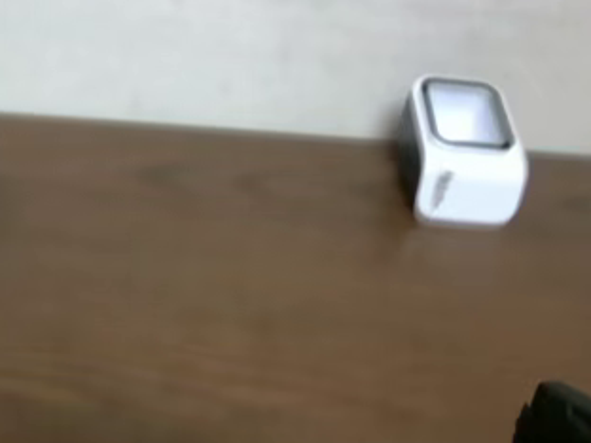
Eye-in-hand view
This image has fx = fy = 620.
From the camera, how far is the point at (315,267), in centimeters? 46.5 cm
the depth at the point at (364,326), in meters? 0.423 m
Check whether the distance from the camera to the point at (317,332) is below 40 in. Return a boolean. True
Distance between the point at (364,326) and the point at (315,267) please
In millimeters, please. 64 mm
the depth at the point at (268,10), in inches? 22.3 in
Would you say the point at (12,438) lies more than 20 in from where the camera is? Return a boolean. False
